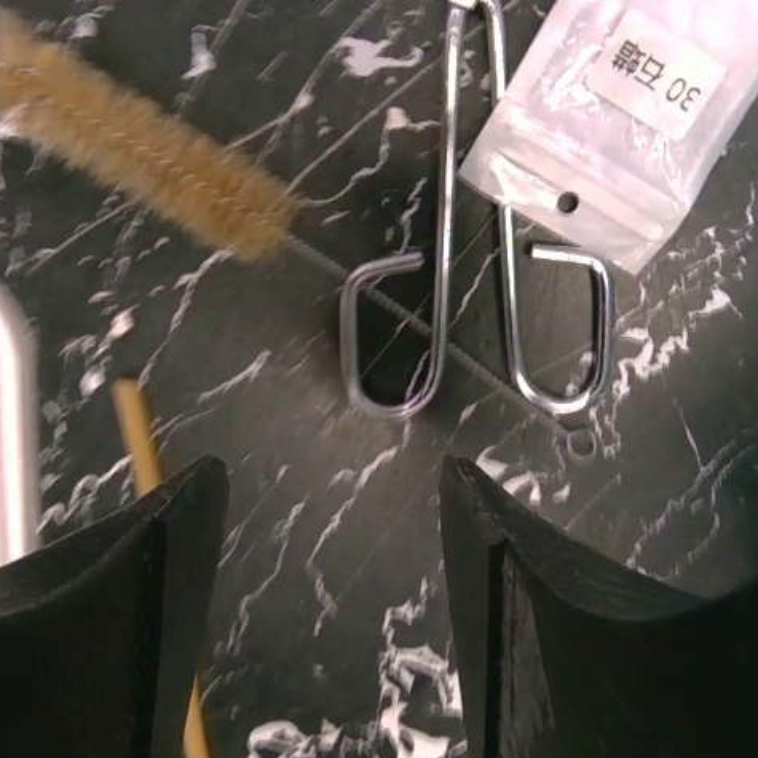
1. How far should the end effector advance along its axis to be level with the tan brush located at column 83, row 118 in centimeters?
8.9 centimeters
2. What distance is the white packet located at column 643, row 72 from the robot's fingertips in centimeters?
12.6 centimeters
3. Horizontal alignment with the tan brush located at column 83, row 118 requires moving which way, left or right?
Left
